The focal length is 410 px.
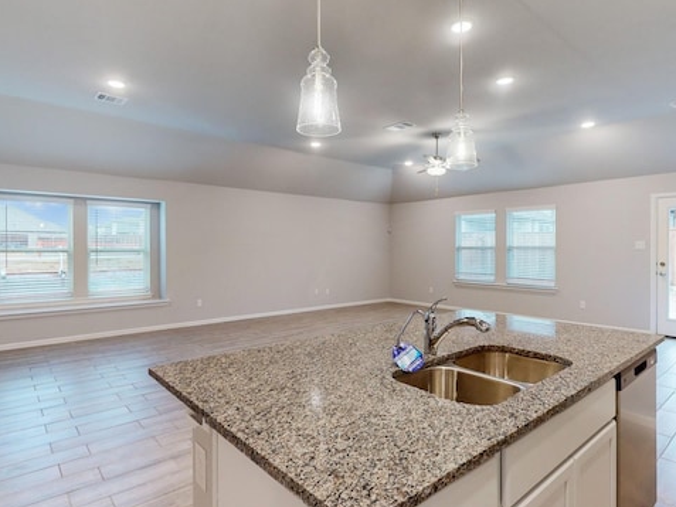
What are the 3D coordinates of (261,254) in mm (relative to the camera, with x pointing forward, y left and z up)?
(7564, 1427, -4)

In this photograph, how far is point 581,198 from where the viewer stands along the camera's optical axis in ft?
21.4

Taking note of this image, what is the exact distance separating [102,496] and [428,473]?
2.19m

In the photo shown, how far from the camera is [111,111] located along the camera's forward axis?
15.3 feet

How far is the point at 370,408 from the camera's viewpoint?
46.9 inches

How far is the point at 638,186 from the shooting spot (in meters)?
5.96

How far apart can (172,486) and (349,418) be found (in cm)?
178

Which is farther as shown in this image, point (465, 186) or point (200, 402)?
point (465, 186)

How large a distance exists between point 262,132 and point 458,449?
5.07m

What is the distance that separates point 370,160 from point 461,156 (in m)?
4.96

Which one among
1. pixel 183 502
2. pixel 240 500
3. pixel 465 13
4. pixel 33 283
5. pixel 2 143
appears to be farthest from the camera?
pixel 33 283

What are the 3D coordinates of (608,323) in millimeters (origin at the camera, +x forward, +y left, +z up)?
(6350, -4199, -1080)

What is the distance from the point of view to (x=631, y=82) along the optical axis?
382 cm

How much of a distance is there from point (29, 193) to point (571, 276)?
8197 mm

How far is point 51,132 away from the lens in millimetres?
4798

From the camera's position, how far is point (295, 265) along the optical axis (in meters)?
8.06

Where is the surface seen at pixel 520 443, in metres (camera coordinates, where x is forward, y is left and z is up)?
(1.12, -0.49, -0.51)

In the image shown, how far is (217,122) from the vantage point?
501 centimetres

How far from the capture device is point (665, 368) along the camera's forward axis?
4487mm

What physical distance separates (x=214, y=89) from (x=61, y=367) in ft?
11.2

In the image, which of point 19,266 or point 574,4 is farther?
point 19,266

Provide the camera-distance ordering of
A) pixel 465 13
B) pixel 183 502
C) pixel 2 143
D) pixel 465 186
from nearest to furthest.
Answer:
pixel 183 502 < pixel 465 13 < pixel 2 143 < pixel 465 186

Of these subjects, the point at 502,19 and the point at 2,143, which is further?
the point at 2,143
